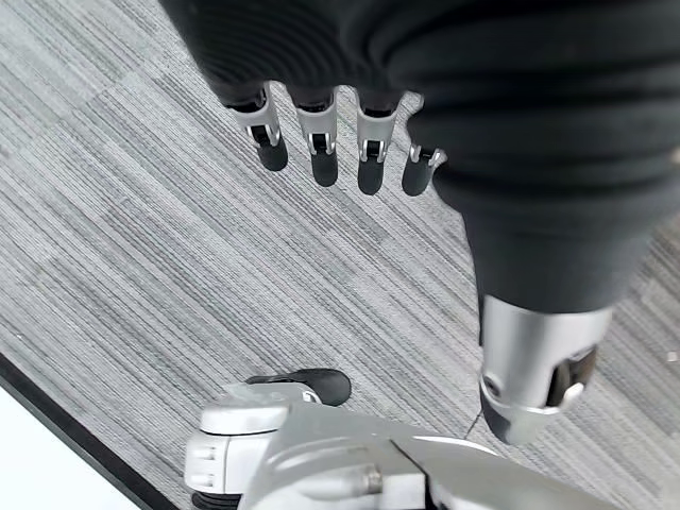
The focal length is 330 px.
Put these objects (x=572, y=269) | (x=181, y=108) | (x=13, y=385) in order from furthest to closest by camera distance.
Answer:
(x=181, y=108) > (x=13, y=385) > (x=572, y=269)

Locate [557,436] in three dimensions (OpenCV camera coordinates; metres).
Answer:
(0.415, 0.323, 0.667)

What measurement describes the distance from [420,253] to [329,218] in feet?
0.639

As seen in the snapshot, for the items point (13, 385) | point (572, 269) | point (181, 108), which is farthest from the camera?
point (181, 108)

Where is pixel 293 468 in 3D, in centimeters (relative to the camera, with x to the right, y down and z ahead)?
(-1.9, 6.7, 11.5)

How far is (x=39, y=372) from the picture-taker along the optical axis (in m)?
0.528

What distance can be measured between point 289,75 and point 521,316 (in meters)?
0.076

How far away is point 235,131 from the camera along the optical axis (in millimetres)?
643

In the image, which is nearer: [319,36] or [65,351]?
[319,36]

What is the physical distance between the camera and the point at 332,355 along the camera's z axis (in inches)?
23.86

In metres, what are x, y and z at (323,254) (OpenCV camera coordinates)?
(-0.048, -0.037, 0.633)

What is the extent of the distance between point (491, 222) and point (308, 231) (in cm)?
58.8

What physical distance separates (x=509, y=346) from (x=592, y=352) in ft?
0.059

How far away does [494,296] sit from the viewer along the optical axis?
0.072 meters

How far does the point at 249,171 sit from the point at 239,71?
593 mm

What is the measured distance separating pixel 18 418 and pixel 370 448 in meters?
0.612

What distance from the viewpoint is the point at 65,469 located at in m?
0.466

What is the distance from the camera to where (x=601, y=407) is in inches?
27.59

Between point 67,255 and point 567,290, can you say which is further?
point 67,255

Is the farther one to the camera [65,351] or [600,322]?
[65,351]

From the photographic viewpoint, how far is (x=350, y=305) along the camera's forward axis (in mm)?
626

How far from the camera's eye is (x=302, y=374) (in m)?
0.579

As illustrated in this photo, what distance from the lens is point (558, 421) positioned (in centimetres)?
67.3
